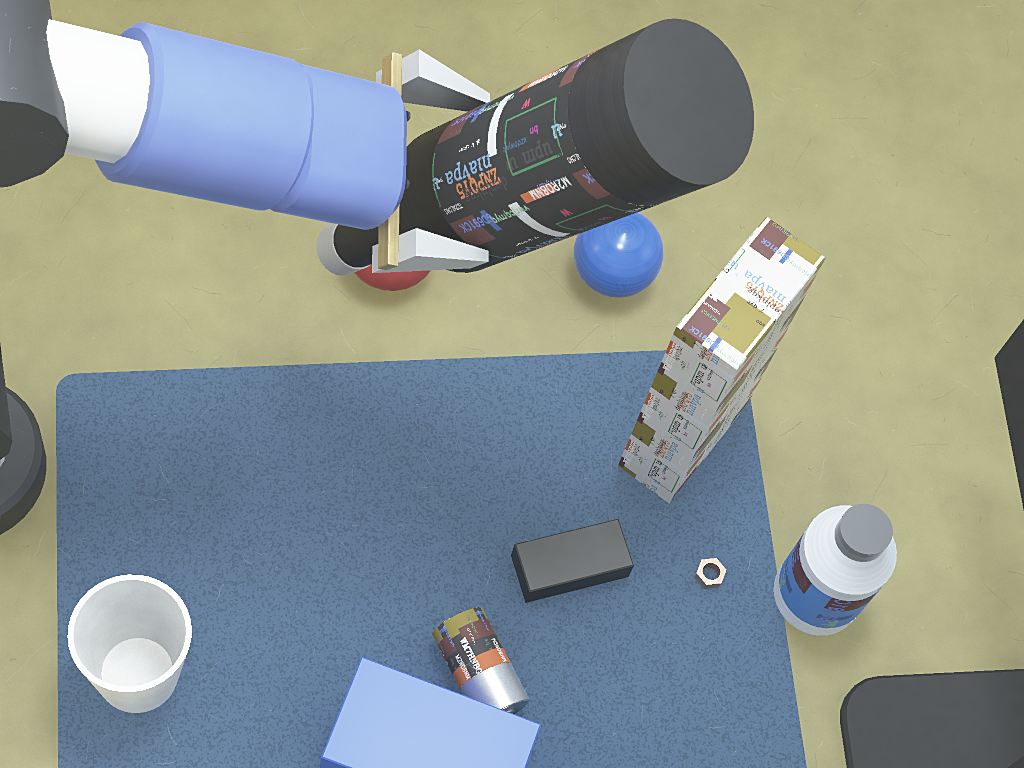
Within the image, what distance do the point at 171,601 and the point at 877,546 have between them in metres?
0.390

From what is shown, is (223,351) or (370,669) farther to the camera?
(223,351)

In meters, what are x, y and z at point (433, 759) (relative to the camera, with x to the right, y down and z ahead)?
(-0.042, 0.202, 1.118)

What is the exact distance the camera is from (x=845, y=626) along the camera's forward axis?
1.242 m

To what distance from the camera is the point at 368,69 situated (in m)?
1.375

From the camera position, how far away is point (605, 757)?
47.26 inches

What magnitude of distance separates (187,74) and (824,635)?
1.816 feet

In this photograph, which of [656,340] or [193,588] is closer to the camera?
[193,588]

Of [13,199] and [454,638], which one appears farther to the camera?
[13,199]

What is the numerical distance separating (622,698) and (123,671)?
289mm

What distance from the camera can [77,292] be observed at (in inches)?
50.63

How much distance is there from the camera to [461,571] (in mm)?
1237

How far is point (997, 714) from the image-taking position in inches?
48.39

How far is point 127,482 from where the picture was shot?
4.058 feet

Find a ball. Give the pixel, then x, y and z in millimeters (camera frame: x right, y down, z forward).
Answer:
[620,256], at (67, -79, 1279)

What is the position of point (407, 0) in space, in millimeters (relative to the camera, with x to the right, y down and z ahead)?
(-71, -259, 1401)

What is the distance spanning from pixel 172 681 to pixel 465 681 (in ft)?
0.544

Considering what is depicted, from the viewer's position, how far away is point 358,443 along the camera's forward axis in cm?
126.3
